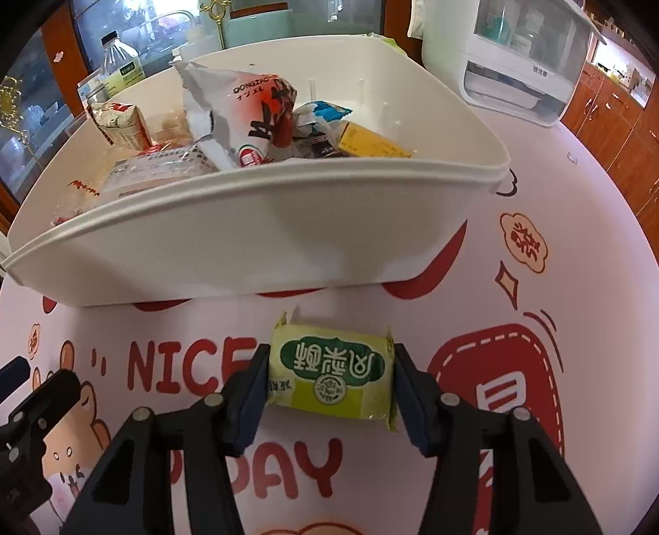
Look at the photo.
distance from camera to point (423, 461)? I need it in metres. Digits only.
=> 0.093
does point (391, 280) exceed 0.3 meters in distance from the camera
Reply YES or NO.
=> NO
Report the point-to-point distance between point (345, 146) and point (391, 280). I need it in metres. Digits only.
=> 0.079
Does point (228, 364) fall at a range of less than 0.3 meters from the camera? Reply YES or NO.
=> YES
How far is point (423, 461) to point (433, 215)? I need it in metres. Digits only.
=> 0.113
